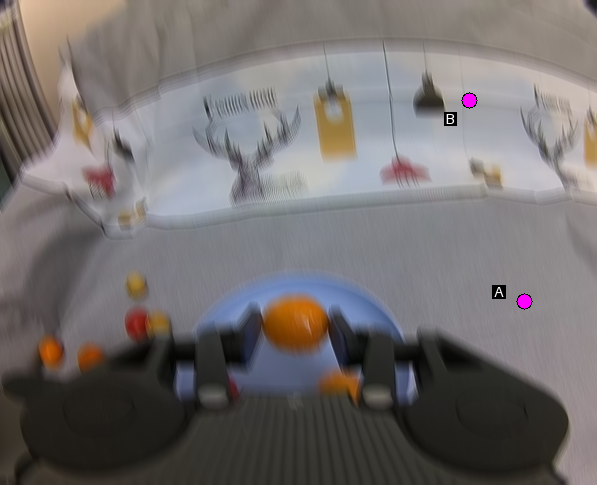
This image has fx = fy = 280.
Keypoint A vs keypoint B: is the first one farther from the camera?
nope
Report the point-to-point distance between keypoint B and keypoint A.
about 0.352 m
